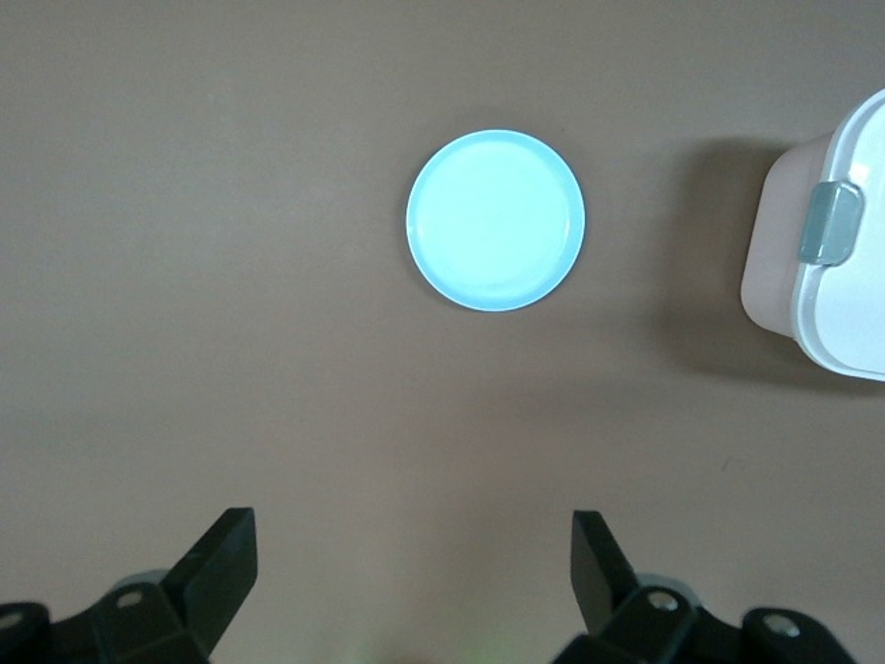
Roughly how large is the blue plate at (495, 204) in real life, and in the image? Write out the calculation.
Real span: about 18.6 cm
Edges: (495, 130), (495, 310)
Span in the image = 310 - 130 = 180 px
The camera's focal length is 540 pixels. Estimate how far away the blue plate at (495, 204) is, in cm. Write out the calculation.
Depth = focal length * real span / span in the image = 540 * 18.6 / 180 = 55.8 cm
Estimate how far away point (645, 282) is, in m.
0.59
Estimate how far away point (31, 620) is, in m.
0.10
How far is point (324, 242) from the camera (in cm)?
57.9
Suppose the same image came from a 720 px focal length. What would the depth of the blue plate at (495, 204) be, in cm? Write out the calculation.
Depth = focal length * real span / span in the image = 720 * 18.6 / 180 = 74.4 cm
